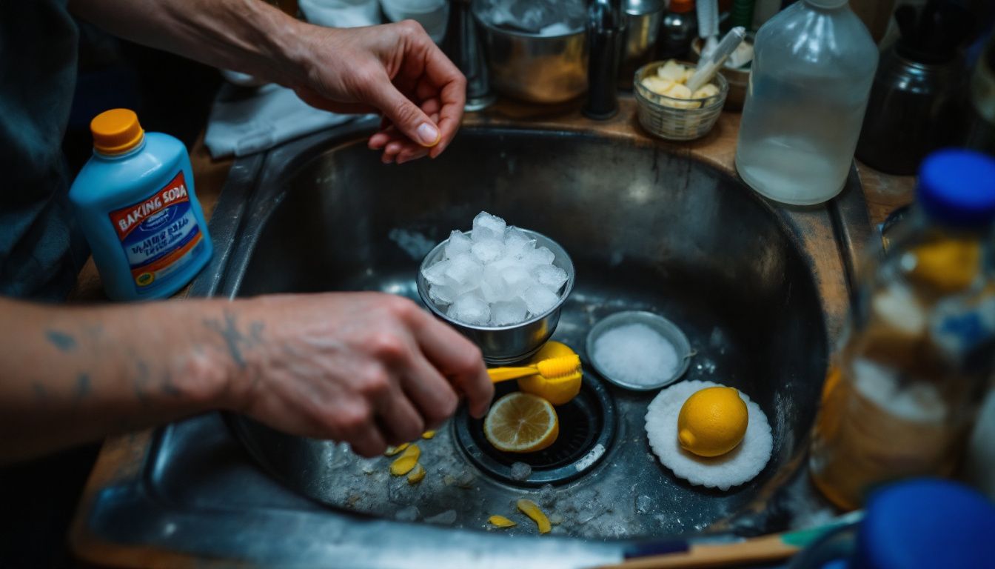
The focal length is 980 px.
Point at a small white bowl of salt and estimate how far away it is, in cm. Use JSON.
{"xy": [638, 350], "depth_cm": 89.4}
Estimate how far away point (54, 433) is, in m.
0.586
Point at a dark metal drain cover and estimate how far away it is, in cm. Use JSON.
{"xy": [561, 454], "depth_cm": 82.5}
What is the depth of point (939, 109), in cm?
79.9
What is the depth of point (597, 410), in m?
0.860
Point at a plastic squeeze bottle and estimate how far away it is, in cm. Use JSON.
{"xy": [141, 210], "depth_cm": 72.4}
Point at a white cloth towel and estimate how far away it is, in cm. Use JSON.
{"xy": [262, 118], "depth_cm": 92.2}
